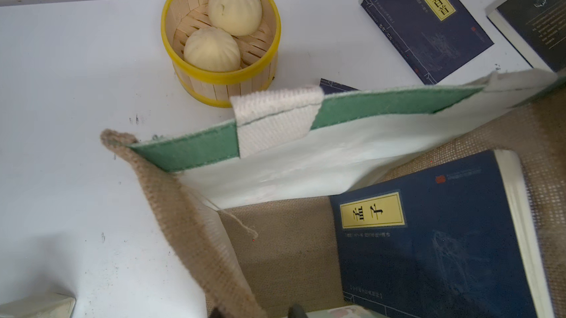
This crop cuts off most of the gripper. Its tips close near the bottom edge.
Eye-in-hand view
Prompt: Up or down relative to the camera picture to get the arm pointing at the yellow steamer basket at (x=209, y=86)? Answer in a sentence.
Response: For pointing at the yellow steamer basket at (x=209, y=86), the required shift in the wrist image is up.

Prompt: Determine how far the end effector tips are from the yellow label at (x=379, y=211). Answer in a sentence.
Response: The distance from the fingertips to the yellow label at (x=379, y=211) is 19.7 cm.

Prompt: Depth to the navy book at (x=432, y=262), please. Answer in a sentence.
Response: In camera coordinates, the navy book at (x=432, y=262) has a depth of 18.6 cm.

Prompt: At what distance from the camera does the yellow steamer basket at (x=209, y=86) appear? Answer in a sentence.
Response: The image puts the yellow steamer basket at (x=209, y=86) at a depth of 30.5 cm.

Prompt: Approach-axis distance from fingertips to the canvas bag at (x=273, y=271), please. Answer in a sentence.
Response: Counting only the direction the gripper points, the canvas bag at (x=273, y=271) is ahead of the jaw tips by 15.8 cm.

Prompt: Is the tool tip left of the yellow steamer basket at (x=209, y=86)? Yes or no?
Response: No.

Prompt: Determine if the navy book at (x=432, y=262) is positioned left of the end effector. Yes or no?
Response: No.

